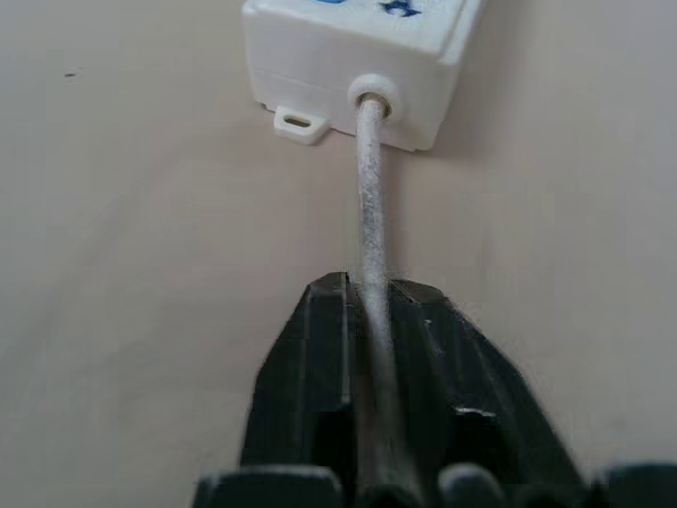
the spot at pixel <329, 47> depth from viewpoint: 11.5 centimetres
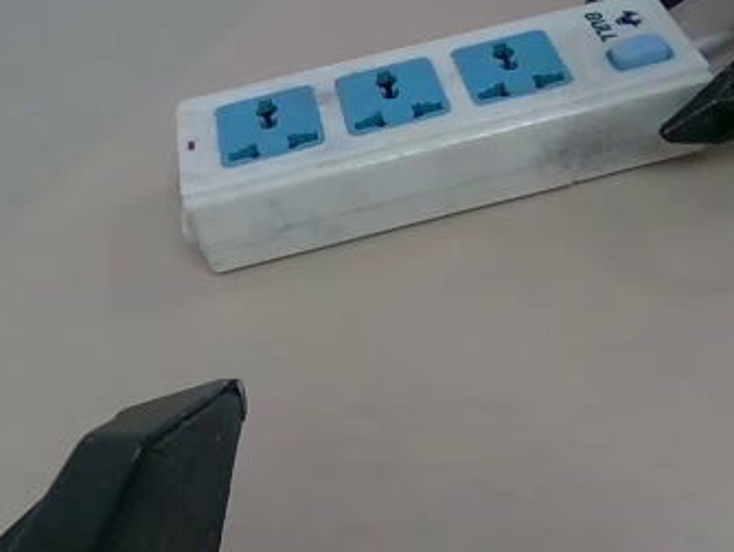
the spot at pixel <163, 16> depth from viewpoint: 39.2 centimetres
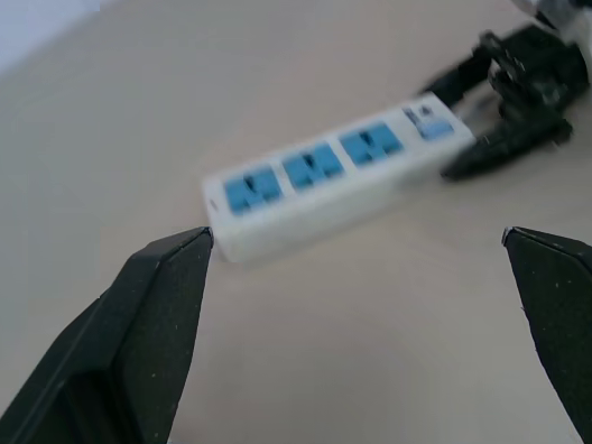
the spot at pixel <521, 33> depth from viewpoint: 27.5 centimetres
